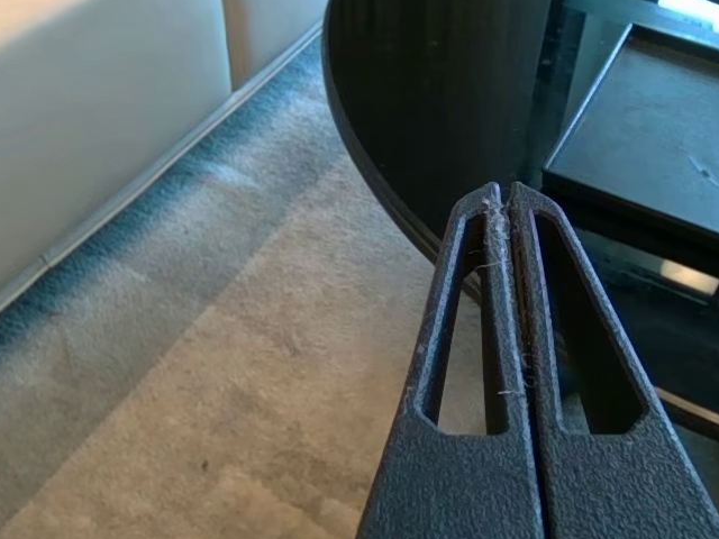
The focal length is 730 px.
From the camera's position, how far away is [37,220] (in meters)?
0.872

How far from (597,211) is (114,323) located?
71.6cm

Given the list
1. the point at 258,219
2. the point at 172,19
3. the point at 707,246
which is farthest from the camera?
the point at 258,219

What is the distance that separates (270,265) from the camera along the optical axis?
1.084 m

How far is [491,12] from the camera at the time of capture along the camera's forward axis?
705 millimetres

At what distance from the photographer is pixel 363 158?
565 mm

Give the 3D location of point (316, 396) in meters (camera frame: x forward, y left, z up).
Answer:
(0.938, 0.052, -0.160)

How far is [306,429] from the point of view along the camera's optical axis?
907 millimetres

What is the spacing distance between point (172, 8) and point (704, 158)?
66.0cm

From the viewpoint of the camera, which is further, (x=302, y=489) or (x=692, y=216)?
(x=302, y=489)

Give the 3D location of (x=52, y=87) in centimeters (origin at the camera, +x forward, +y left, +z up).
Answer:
(80.1, 31.8, 19.1)

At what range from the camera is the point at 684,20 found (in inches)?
27.58

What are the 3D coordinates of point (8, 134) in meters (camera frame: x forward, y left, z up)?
(0.777, 0.350, 0.136)

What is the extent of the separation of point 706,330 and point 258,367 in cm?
62.9

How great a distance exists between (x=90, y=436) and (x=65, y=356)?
0.128 metres

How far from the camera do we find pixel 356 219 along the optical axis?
1.140 meters

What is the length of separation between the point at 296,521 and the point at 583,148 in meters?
0.522

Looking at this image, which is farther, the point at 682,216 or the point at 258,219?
the point at 258,219

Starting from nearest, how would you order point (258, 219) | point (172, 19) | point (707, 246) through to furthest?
1. point (707, 246)
2. point (172, 19)
3. point (258, 219)

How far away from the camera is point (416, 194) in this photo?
0.537 meters

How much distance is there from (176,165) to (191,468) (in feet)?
1.780

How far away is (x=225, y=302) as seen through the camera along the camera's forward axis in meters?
1.043

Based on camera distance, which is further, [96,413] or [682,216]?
[96,413]
